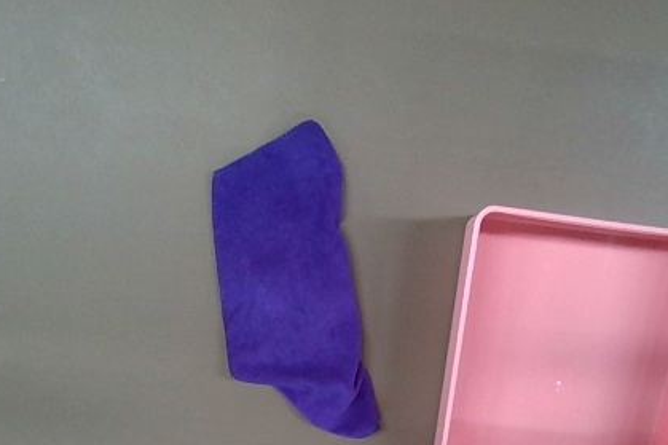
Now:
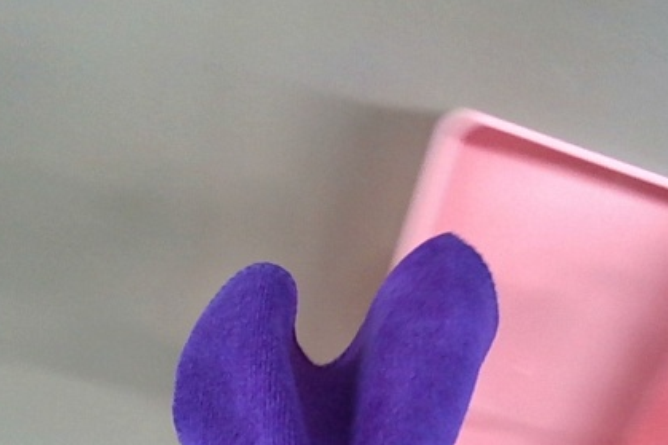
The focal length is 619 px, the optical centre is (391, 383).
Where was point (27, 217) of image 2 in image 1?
[185, 334]
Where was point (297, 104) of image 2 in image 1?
[367, 226]
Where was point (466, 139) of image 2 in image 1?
[482, 231]
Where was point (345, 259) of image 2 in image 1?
[412, 327]
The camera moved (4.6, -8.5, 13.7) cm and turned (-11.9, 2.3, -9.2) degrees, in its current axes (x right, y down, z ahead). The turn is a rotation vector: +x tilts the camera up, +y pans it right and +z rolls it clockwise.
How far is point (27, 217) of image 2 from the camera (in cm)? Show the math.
In image 1: (185, 334)
Lens distortion: small
Without the rotation = (185, 334) rotated by (11.9, -2.3, 9.2) degrees = (169, 162)
Disparity in x = 169 − 27 = 142 px
Pixels from centre = 169 − 391 = -222 px
Depth = (focal length × move right − pixels from centre × move ahead) ÷ disparity = (619 × 4.6 − (-222) × 13.7) ÷ 142 = (2847.4 − (-3041.4)) ÷ 142 = 5888.8 ÷ 142 = 41.5 cm
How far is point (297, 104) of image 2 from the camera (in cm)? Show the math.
In image 1: (367, 226)
Lens distortion: small
Without the rotation = (367, 226) rotated by (11.9, -2.3, 9.2) degrees = (378, 75)
Disparity in x = 378 − 297 = 81 px
Pixels from centre = 378 − 391 = -13 px
Depth = (focal length × move right − pixels from centre × move ahead) ÷ disparity = (619 × 4.6 − (-13) × 13.7) ÷ 81 = (2847.4 − (-178.1)) ÷ 81 = 3025.5 ÷ 81 = 37.4 cm
